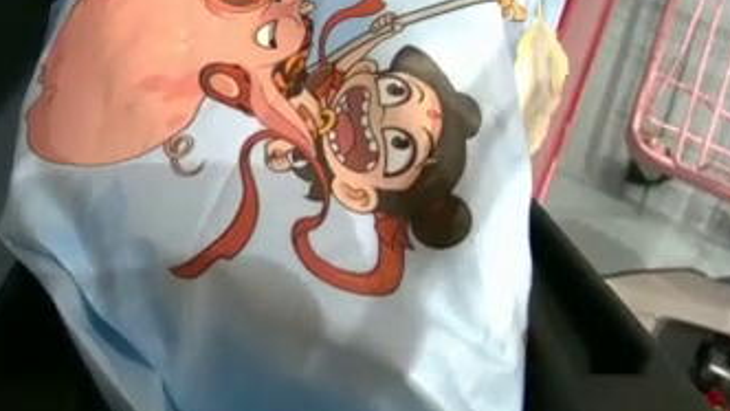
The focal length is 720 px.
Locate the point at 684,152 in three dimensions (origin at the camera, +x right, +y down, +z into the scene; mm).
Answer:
(513, -88, 1298)

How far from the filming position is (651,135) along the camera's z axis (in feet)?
4.290

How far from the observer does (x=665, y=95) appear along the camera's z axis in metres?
1.379

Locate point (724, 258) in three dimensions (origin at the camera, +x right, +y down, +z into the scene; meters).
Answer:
(0.562, 0.083, 1.282)

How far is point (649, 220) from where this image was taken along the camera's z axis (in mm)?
1287

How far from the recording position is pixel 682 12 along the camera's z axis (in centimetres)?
146.4

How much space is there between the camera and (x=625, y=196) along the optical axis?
129.7 centimetres

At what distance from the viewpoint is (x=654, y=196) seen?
4.284ft

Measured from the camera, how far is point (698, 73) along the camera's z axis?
1408 millimetres

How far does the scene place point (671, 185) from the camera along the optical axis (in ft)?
4.328

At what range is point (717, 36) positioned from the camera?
1.453 meters
